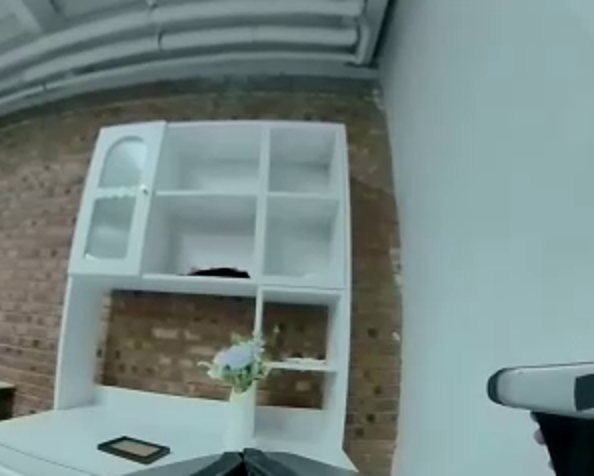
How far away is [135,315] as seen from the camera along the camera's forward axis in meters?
1.123

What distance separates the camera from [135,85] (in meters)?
1.617

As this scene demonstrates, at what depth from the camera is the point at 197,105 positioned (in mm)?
1561

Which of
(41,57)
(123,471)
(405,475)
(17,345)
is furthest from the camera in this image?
(41,57)

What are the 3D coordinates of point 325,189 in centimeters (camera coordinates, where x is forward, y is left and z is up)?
(135.1, -12.2, 21.2)

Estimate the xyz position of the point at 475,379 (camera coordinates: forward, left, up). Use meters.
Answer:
(0.744, -0.504, -0.358)

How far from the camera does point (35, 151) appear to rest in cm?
140.6

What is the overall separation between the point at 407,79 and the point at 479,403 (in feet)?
4.303

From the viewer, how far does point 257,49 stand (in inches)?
59.64

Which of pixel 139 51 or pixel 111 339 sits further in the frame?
pixel 139 51

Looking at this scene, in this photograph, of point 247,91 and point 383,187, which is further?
point 247,91

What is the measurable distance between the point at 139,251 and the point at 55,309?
675 millimetres

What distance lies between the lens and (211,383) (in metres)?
1.063

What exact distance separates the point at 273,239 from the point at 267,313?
0.301 m

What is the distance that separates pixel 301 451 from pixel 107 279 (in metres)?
0.872

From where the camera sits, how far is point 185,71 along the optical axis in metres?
1.631

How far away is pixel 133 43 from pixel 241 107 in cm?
66.1

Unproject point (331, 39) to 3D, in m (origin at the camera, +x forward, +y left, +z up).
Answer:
(1.444, -0.196, 0.980)

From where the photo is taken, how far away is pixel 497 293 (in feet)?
2.424

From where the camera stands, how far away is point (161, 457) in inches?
21.00

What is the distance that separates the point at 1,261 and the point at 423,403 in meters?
2.091

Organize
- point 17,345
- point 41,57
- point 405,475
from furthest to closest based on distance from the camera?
point 41,57, point 17,345, point 405,475
